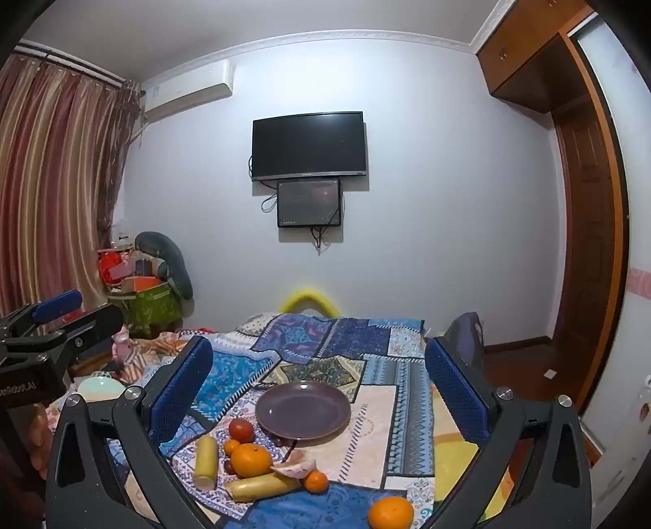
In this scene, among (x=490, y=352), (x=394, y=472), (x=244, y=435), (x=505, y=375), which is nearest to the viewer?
(x=394, y=472)

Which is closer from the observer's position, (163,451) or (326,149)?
(163,451)

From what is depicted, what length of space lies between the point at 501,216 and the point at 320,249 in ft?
4.343

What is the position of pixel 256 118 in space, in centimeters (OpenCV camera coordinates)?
(-43.5, -105.9, 149.9)

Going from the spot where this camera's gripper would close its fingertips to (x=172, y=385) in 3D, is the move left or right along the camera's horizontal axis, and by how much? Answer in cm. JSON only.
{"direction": "left", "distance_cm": 5.5}

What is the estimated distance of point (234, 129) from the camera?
1526mm

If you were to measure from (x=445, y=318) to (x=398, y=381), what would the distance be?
3.984 feet

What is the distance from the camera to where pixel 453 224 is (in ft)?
4.806

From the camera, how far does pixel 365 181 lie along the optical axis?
149.5cm

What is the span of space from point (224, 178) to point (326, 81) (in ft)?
3.289

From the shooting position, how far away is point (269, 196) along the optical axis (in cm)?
158.1

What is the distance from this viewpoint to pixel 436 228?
1.484 metres

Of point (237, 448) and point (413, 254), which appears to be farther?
point (413, 254)

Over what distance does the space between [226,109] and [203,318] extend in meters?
1.598

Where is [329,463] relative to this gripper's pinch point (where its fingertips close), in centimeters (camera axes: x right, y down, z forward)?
(1.7, 28.8, 20.1)

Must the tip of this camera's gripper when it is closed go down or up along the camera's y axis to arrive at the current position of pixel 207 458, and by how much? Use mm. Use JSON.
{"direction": "down", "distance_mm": 271}

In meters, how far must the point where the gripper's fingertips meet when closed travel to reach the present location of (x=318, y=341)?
0.701

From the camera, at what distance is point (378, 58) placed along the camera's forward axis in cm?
131.4

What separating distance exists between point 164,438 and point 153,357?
3.430 feet

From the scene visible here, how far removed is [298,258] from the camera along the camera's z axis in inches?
63.94

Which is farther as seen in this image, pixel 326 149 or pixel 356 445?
pixel 326 149

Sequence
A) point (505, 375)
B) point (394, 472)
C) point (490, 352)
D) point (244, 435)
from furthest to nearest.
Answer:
1. point (490, 352)
2. point (505, 375)
3. point (244, 435)
4. point (394, 472)

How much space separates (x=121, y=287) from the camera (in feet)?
4.338

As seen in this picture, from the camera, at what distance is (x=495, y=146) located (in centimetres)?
132.4

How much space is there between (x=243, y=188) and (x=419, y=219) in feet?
3.868

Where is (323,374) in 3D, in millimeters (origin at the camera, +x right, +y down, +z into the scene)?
(13, 273, 620)

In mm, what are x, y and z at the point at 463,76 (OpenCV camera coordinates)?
(1106, -1471, 1246)
